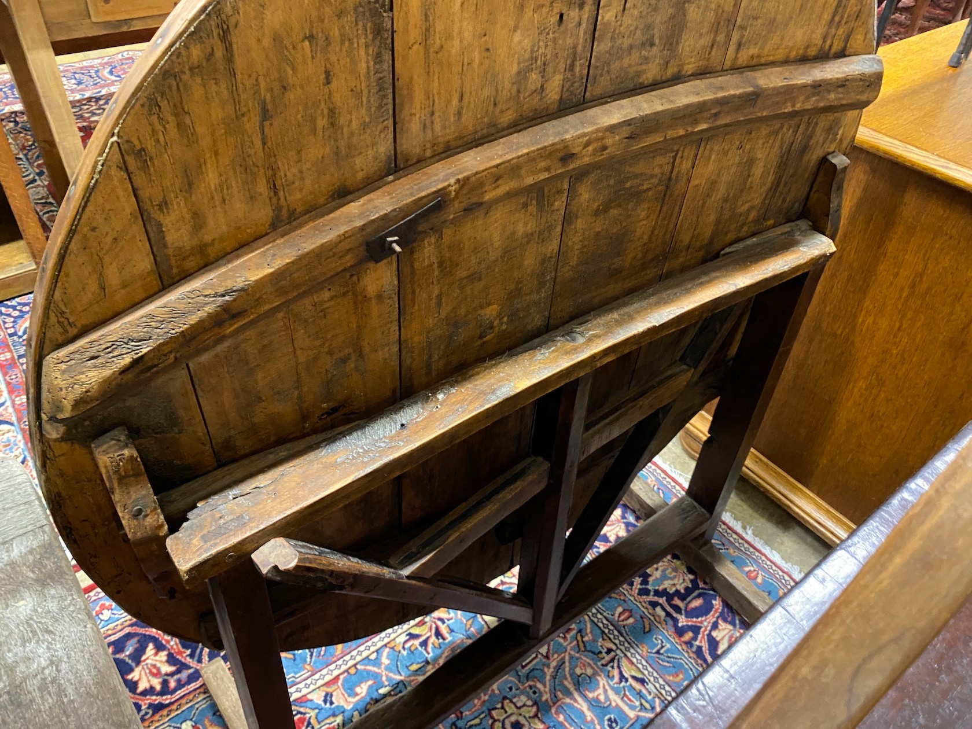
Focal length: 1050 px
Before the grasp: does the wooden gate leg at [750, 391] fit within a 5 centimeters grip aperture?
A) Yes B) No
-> B) No
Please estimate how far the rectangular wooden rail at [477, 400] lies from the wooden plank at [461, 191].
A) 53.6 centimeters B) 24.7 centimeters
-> B) 24.7 centimeters
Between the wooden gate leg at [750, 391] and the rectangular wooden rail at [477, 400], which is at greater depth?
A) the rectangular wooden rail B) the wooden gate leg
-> B) the wooden gate leg
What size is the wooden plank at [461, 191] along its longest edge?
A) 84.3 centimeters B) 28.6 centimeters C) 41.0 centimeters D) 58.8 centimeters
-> A) 84.3 centimeters
